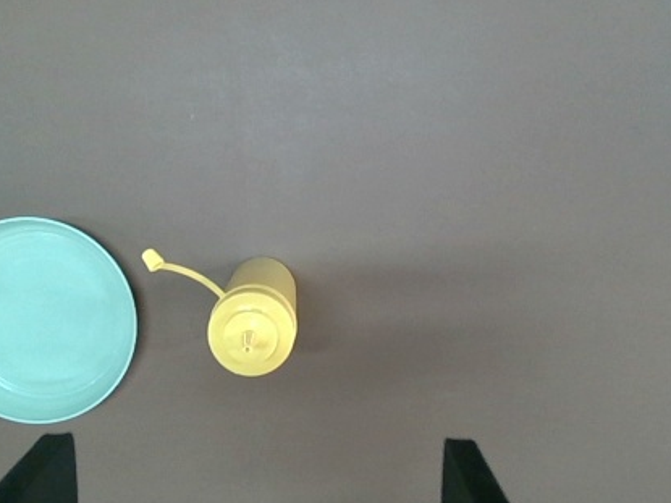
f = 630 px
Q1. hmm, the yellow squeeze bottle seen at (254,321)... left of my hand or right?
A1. left

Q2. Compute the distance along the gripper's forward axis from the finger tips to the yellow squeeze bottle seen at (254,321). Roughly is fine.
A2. 27 centimeters

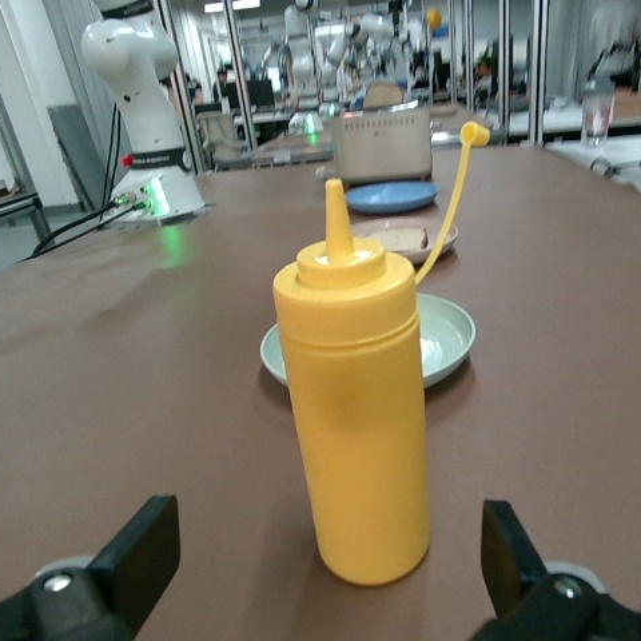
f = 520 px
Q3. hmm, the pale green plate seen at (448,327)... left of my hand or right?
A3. right

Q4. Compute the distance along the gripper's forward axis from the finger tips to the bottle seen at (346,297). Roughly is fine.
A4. 4 centimeters

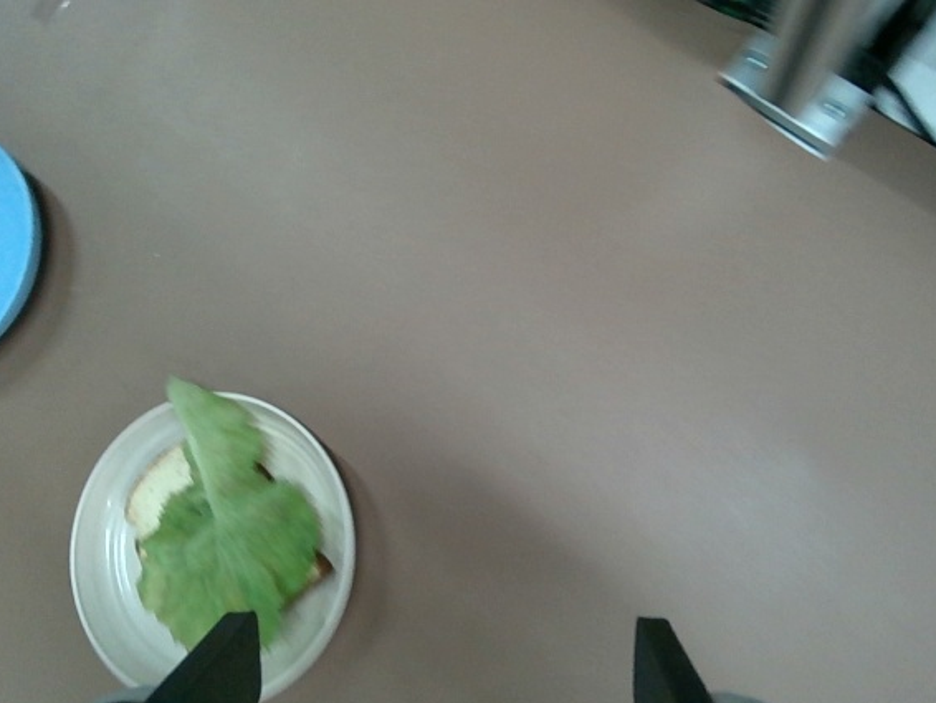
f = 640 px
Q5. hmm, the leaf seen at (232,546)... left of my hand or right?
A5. left

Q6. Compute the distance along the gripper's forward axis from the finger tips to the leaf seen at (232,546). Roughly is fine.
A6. 22 centimeters

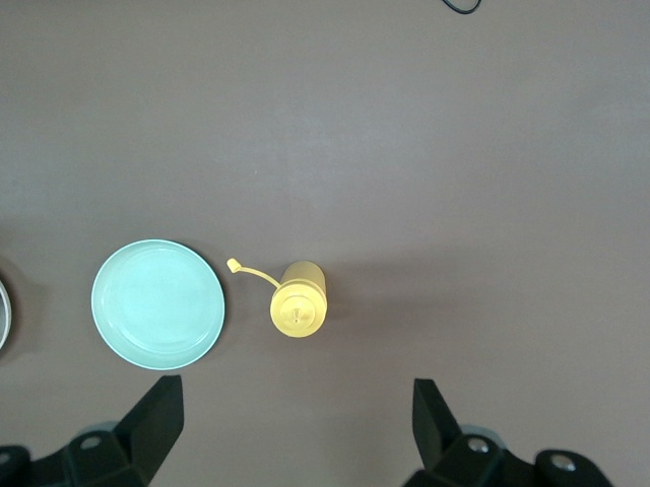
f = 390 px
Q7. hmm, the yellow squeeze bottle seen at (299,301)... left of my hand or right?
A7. left

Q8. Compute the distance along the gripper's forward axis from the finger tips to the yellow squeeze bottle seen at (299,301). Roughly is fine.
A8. 26 centimeters

